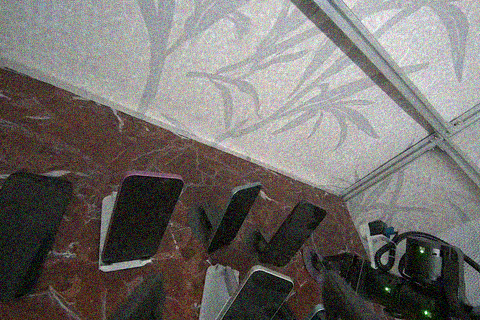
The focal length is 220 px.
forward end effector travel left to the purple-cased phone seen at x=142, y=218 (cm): 15.6
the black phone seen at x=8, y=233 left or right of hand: left
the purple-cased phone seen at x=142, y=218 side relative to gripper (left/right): left
